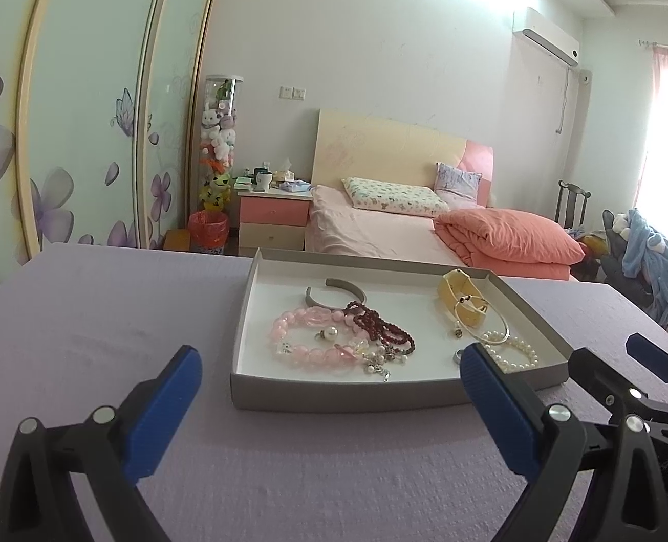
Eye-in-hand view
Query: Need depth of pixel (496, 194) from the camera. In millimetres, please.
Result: Around 2537 millimetres.
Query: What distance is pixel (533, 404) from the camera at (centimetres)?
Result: 6.8 centimetres from the camera.
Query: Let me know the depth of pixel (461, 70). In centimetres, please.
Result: Its depth is about 199.1 centimetres.
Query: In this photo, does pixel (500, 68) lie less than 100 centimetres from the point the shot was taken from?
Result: No
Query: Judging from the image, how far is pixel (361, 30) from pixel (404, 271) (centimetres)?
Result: Roughly 219.9 centimetres.
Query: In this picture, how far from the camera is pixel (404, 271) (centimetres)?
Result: Roughly 40.0 centimetres from the viewpoint.
